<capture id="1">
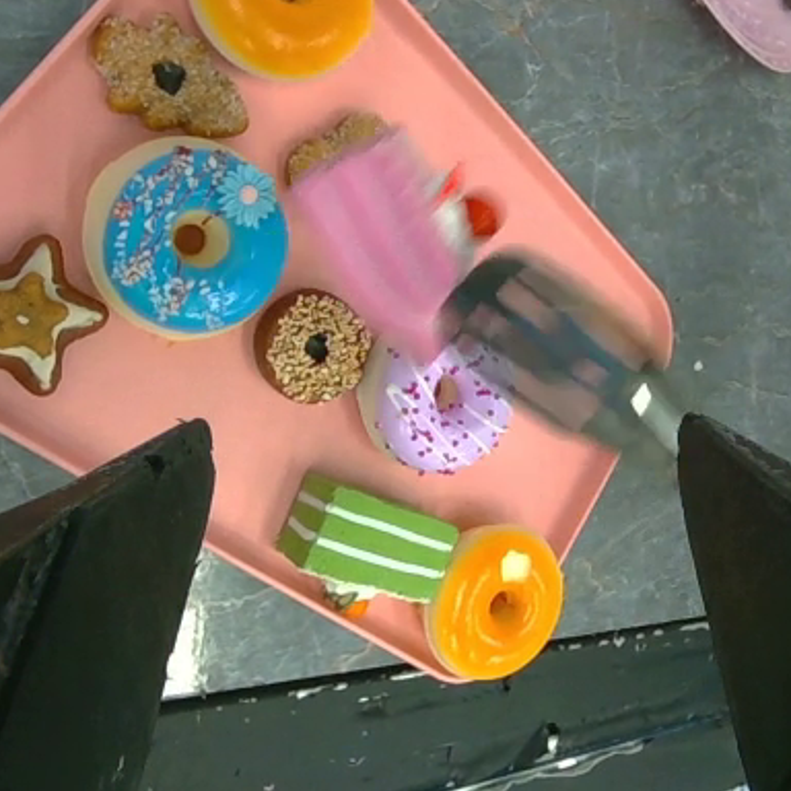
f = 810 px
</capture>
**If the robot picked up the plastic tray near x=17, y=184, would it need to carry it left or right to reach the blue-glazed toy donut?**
right

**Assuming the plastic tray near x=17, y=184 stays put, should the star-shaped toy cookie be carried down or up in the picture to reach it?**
up

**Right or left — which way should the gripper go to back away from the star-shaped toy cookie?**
right

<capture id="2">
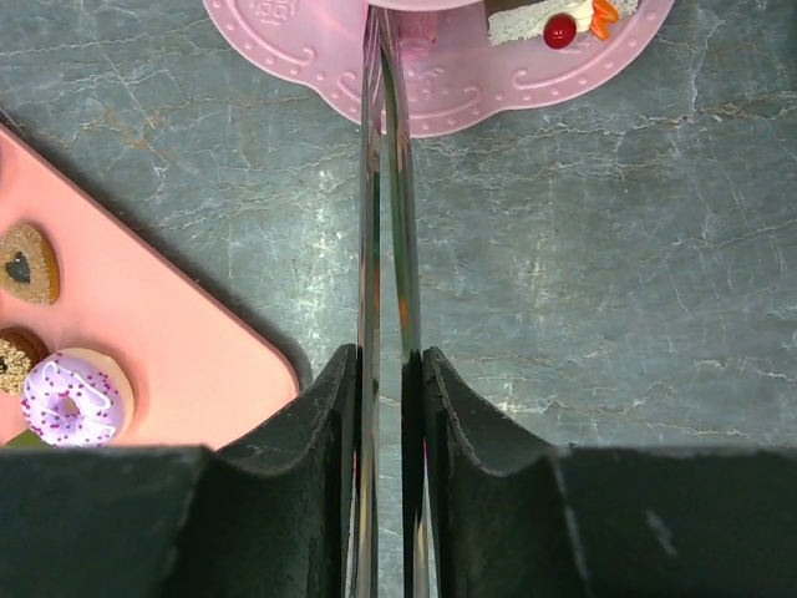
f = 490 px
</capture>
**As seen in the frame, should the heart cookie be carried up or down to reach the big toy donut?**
down

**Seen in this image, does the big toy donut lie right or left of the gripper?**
left

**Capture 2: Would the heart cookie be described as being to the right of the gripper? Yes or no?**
no

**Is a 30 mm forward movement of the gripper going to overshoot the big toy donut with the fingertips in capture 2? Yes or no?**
no

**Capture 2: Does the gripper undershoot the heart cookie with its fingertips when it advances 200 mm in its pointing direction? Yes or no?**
no

